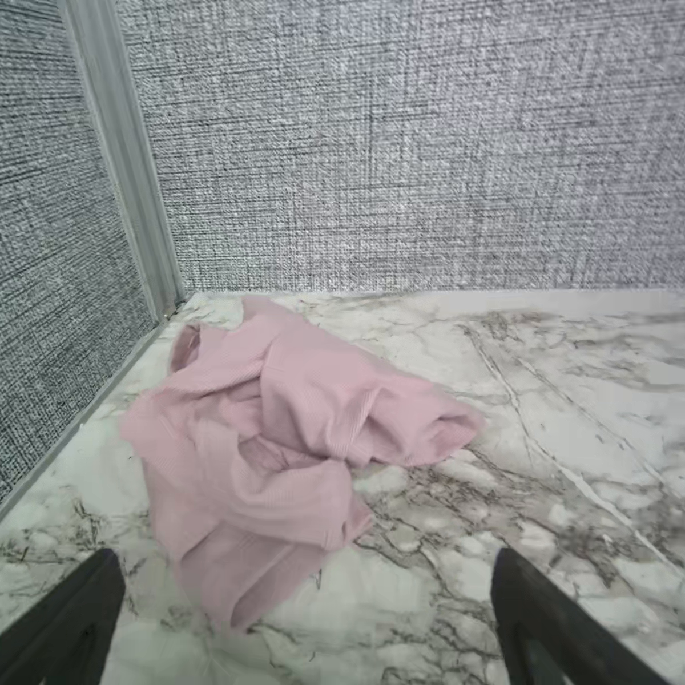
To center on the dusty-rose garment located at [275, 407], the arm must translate left.
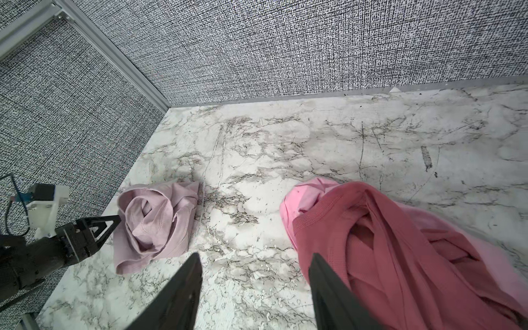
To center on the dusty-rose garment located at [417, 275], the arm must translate right.
